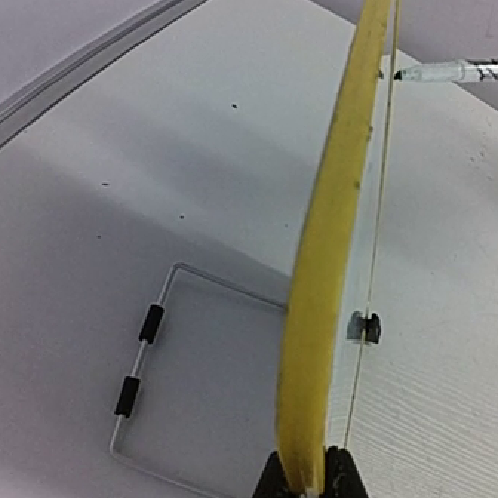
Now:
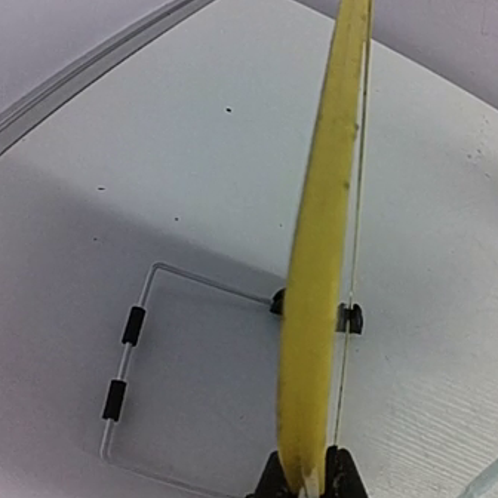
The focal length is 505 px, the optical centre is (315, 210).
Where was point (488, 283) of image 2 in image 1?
[489, 288]
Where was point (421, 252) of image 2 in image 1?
[425, 255]
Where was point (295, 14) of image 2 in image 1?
[301, 9]
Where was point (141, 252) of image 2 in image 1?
[146, 250]
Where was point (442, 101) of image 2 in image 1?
[446, 102]
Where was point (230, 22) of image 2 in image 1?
[236, 16]
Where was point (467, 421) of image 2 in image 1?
[468, 425]
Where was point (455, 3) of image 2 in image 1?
[462, 5]
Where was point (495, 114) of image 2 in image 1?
out of view
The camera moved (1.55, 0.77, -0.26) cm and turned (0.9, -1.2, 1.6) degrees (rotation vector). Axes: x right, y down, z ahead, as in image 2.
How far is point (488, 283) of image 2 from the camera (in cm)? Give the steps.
In image 1: (489, 288)
Lens distortion: too large to triangulate
Estimated depth: about 48.7 cm
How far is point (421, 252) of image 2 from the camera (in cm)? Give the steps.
In image 1: (425, 255)
Lens distortion: small
Corrected for the turn = (425, 255) rotated by (-0.9, 1.2, -1.6) degrees = (438, 260)
Disparity in x = 438 - 421 = 17 px
Pixels from centre = 438 - 315 = 123 px
Depth = (focal length * move right - pixels from centre * move ahead) / disparity = (505 * 1.55 - 123 * (-0.26)) / 17 = (782.75 - (-31.98)) / 17 = 814.73 / 17 = 47.9 cm
